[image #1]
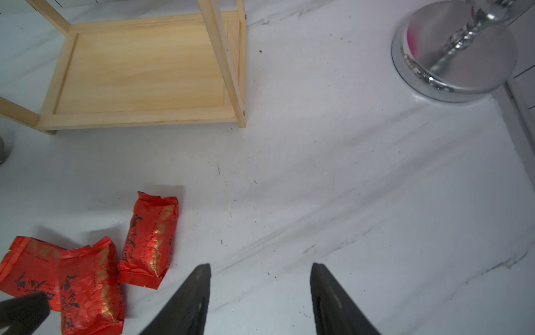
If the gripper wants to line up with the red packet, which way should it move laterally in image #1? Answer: Left
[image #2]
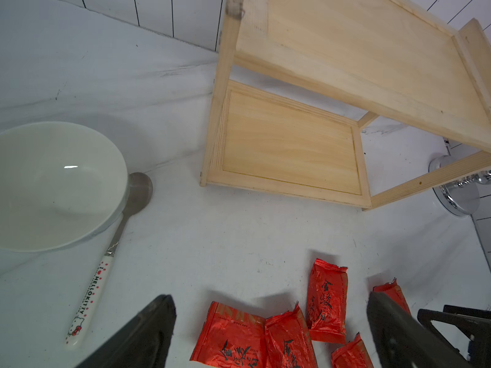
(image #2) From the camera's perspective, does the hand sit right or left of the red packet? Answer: Left
